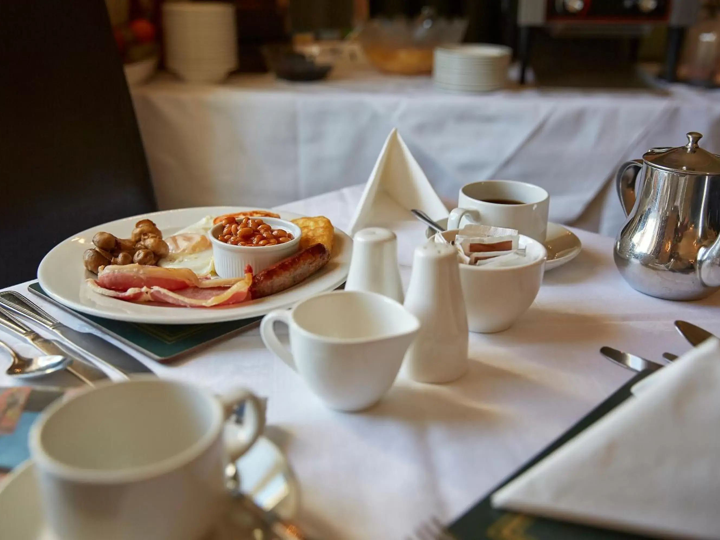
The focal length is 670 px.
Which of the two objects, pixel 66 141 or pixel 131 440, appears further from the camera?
pixel 66 141

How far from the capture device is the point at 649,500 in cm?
44

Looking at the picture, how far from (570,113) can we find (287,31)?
98 centimetres

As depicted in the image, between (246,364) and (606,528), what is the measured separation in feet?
1.17

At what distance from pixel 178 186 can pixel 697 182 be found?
4.35 ft

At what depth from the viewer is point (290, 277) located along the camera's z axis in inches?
30.6

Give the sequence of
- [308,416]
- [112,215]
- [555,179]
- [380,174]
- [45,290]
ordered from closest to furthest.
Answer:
[308,416] < [45,290] < [380,174] < [112,215] < [555,179]

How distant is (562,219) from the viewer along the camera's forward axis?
163cm

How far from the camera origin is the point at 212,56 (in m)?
1.74

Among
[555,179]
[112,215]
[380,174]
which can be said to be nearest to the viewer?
[380,174]

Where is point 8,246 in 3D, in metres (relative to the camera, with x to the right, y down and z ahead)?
(-0.61, -0.04, 1.17)

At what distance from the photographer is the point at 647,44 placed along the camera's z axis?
2202 millimetres

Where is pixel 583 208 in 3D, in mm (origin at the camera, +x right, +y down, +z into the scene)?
(538, -147, 1625)

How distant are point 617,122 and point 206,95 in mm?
989

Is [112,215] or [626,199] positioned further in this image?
[112,215]

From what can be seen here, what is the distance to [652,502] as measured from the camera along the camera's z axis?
0.44m

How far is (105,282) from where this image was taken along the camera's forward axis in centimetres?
76

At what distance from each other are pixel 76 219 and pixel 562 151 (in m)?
1.09

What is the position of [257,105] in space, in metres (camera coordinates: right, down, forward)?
(-0.25, -0.41, 1.66)

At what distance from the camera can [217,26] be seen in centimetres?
176

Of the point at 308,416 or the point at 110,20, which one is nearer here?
the point at 308,416

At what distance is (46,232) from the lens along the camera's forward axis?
1.22 metres

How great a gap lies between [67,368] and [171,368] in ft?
0.31
